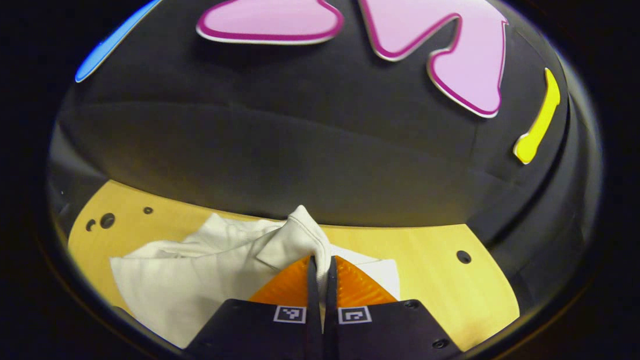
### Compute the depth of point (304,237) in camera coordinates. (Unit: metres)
Somewhere near 0.150 m.

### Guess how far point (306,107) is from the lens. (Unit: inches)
Roughly 6.2 in.

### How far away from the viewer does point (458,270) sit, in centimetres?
Somewhere near 28.8 cm.

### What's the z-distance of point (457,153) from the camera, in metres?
Roughly 0.204 m.

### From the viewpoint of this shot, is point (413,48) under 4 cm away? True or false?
false

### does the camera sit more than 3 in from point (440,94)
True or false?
true

